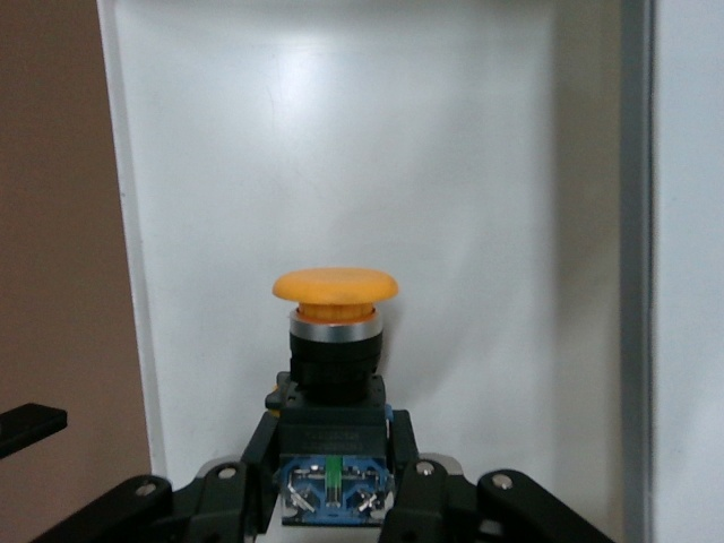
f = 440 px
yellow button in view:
True
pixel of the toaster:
No toaster visible
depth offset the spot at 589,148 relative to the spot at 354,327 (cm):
6.4
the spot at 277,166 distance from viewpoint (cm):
21.5
